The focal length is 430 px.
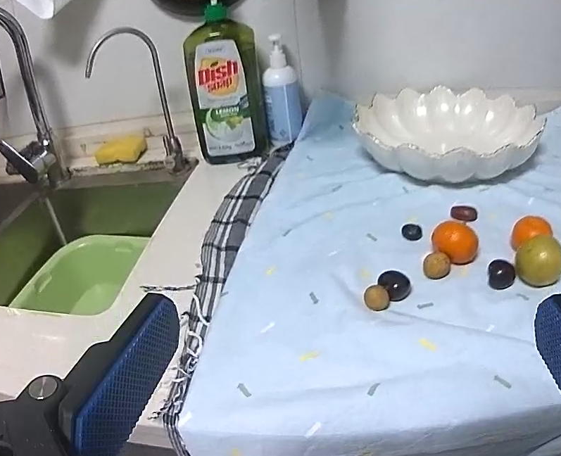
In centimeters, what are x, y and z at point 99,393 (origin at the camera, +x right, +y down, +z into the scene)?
(-3.9, 3.5, 8.1)

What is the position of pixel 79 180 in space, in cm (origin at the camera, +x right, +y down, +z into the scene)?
(-39.7, -8.1, 78.3)

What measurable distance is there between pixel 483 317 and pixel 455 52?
52.0 centimetres

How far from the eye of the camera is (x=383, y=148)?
1.737ft

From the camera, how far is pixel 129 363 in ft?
0.308

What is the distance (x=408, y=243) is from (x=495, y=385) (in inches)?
7.96

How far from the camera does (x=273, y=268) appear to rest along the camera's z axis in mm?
444

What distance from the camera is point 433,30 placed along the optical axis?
2.126 feet

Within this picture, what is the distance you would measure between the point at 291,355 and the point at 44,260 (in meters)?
0.639

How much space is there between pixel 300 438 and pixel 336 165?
1.416ft

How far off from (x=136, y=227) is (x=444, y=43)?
2.138 feet

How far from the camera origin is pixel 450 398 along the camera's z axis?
0.280m

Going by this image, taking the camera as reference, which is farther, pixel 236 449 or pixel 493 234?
pixel 493 234

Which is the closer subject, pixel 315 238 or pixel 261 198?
pixel 315 238

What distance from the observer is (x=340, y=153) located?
67.2 centimetres

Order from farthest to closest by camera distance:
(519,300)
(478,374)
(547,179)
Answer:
(547,179)
(519,300)
(478,374)

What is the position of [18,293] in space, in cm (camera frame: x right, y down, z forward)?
(-48.9, 13.3, 69.2)

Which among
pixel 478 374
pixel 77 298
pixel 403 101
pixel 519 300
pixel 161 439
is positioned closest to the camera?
pixel 478 374

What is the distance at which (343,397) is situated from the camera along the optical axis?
29.9cm

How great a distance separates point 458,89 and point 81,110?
750mm

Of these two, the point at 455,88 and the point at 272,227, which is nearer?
the point at 272,227

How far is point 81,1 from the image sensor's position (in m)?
0.686

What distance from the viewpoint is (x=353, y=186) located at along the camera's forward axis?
0.564 meters
